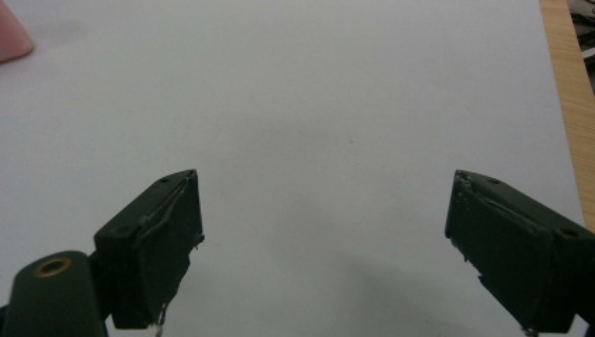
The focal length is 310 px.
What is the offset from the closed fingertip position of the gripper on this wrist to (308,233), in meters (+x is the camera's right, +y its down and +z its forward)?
(-0.004, 0.024, 0.030)

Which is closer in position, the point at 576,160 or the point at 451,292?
the point at 451,292

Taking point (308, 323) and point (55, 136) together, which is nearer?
point (308, 323)

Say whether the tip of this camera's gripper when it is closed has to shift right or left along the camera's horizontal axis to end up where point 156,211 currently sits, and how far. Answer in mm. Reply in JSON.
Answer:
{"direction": "left", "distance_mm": 41}

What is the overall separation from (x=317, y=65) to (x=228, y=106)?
0.07 m

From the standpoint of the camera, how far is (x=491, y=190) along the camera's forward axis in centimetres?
7.8

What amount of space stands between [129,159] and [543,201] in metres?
0.22

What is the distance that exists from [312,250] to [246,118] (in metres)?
0.09

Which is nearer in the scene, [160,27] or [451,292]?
[451,292]

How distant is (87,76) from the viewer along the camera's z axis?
0.20 meters

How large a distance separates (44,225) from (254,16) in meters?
0.20

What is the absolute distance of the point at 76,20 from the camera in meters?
0.24

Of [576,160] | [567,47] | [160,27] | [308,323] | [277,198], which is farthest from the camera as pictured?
[567,47]

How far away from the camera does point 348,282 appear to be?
0.13 metres

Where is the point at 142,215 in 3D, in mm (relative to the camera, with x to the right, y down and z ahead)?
(-35, 11, 68)

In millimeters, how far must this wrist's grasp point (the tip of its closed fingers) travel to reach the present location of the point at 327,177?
48

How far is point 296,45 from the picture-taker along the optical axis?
221 mm

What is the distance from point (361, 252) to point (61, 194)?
0.15 metres

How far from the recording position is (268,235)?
141 millimetres

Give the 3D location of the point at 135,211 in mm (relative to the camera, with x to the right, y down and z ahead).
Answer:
(-37, 10, 70)

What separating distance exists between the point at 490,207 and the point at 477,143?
0.383ft

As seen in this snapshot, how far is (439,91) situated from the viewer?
19.7 cm

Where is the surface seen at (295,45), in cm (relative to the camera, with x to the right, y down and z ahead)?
(-0.1, -8.9, 22.1)

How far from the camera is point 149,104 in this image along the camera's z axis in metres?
0.19

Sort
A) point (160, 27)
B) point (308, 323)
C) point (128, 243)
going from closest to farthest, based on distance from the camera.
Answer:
1. point (128, 243)
2. point (308, 323)
3. point (160, 27)

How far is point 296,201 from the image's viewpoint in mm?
151

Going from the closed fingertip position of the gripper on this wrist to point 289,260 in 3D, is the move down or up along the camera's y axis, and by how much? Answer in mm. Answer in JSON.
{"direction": "down", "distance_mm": 34}
